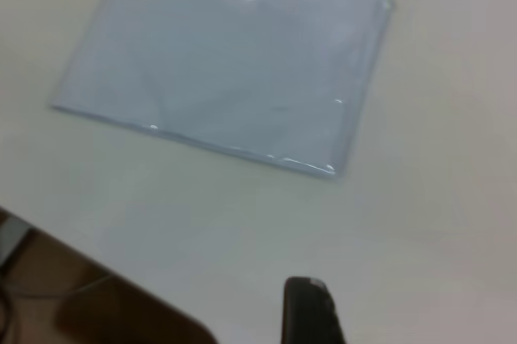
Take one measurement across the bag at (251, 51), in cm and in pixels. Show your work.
True span ≈ 30.8 cm
Opposite edges: (95, 13), (368, 81)
Apparent span = √((368 − 95)² + (81 − 13)²) = 281 px
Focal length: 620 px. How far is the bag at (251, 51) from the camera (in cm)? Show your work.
Distance = focal length × true span ÷ apparent span = 620 × 30.8 ÷ 281 = 68.0 cm
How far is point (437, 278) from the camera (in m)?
0.52
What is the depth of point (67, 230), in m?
0.59
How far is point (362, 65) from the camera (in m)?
0.62
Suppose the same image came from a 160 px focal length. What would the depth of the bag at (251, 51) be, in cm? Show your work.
Distance = focal length × true span ÷ apparent span = 160 × 30.8 ÷ 281 = 17.5 cm
